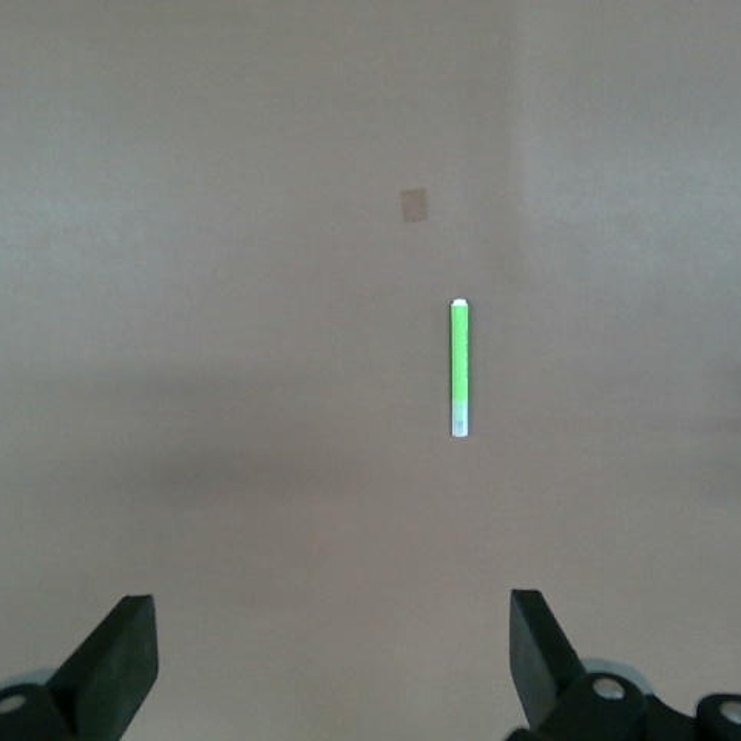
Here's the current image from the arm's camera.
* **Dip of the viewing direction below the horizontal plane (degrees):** 81
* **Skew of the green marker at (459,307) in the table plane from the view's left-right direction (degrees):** 89
